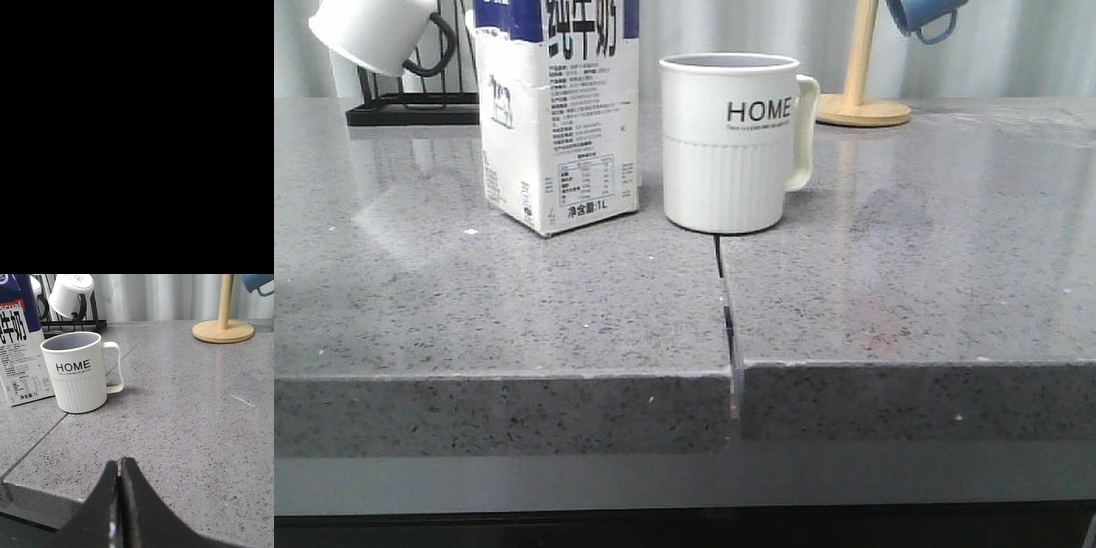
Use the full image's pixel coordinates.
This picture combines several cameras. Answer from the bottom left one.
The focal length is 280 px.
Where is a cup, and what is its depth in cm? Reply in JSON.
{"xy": [81, 373], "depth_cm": 36.5}
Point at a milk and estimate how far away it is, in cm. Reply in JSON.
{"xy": [10, 339], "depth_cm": 39.3}
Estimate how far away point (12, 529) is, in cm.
33.2
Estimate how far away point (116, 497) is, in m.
0.09
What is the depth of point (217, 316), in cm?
74.6
